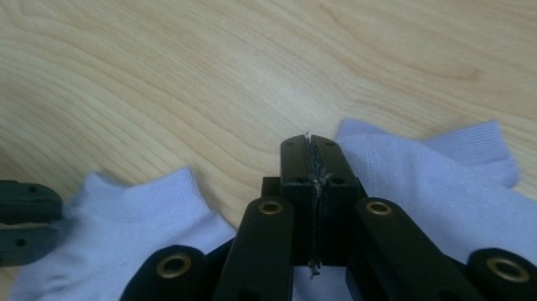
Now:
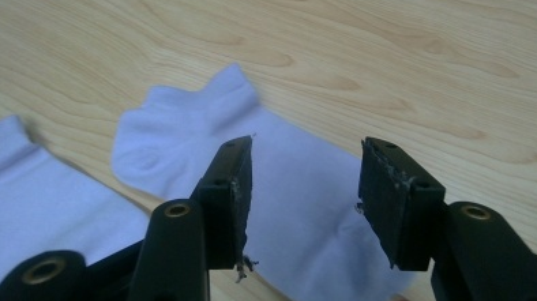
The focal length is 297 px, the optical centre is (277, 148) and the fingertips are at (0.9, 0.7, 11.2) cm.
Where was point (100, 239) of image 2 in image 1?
out of view
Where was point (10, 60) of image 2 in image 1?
[167, 82]
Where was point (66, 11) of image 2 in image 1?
[226, 17]
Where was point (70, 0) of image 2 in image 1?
[230, 3]
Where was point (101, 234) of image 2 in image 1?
out of view
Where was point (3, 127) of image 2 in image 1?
[177, 184]
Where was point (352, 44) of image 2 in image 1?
out of view
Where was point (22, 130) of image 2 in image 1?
[197, 189]
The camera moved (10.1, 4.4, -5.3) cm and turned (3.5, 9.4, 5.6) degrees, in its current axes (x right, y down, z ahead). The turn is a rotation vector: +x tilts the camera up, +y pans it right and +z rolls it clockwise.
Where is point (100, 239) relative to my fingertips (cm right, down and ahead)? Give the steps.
Match in image 1: out of view, so can't triangulate
Depth by eye ≈ 15.9 cm
Right of the camera = (x − centre x) × depth ÷ focal length = (100 − 277) × 15.9 ÷ 297 = -9.5 cm
Down from the camera = (y − centre y) × depth ÷ focal length = (239 − 148) × 15.9 ÷ 297 = 4.9 cm
From the fingertips = (right, down, depth) − fingertips = (-9.5, 4.9, 15.9) − (0.9, 0.7, 11.2) = (-10.4, 4.2, 4.7) cm
Between the fingers? no
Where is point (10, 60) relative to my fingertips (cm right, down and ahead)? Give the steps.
Match in image 1: (167, 82)
Lens distortion: small
With the camera's turn undone = (167, 82) rotated by (-3.5, -9.4, -5.6) degrees = (103, 111)
Shift in x = 103 − 10 = 93 px
Pixels from centre = 103 − 277 = -174 px
Depth = (focal length × move right − pixels from centre × move ahead) ÷ shift = (297 × 10.1 − (-174) × (-5.3)) ÷ 93 = (2999.7 − 922.2) ÷ 93 = 2077.5 ÷ 93 = 22.3 cm
Right of the camera ≈ -20.2 cm
Down from the camera ≈ -6.7 cm
From the fingertips = (right, down, depth) − fingertips = (-20.2, -6.7, 22.3) − (0.9, 0.7, 11.2) = (-21.1, -7.4, 11.1) cm
Between the fingers? no
